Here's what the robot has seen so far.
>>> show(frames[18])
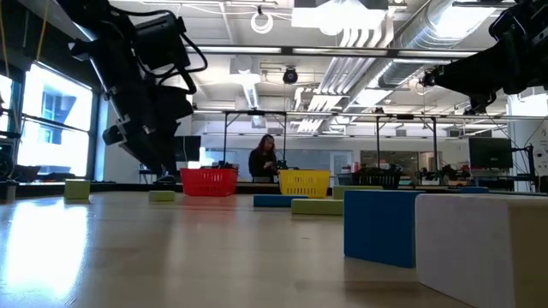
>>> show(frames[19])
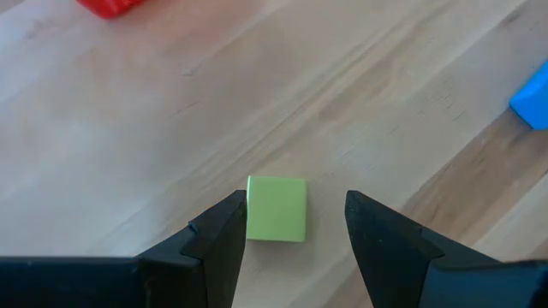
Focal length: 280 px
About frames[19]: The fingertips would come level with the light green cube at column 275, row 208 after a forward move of 3.3 cm.
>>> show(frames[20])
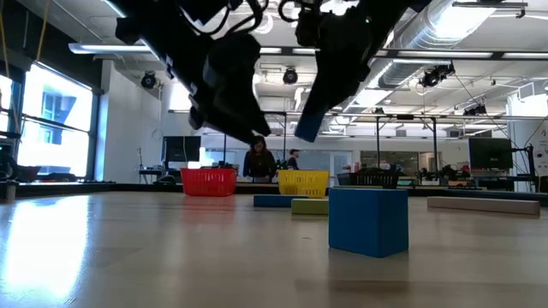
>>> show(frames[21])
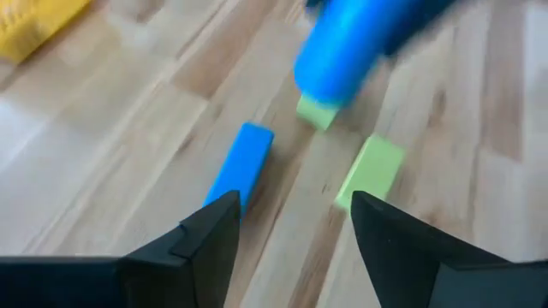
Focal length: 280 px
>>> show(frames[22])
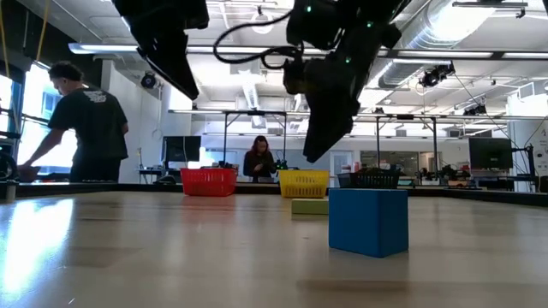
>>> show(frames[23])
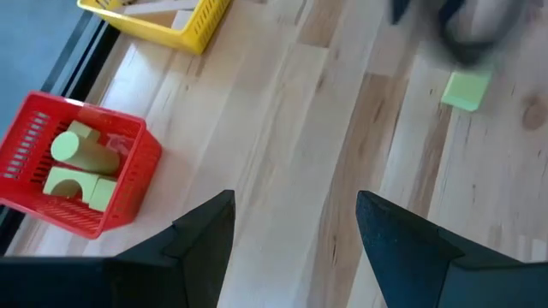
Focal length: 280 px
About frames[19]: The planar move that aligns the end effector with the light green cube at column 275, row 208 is 1.0 cm left and 2.1 cm down.
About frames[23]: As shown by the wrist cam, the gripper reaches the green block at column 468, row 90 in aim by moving up.
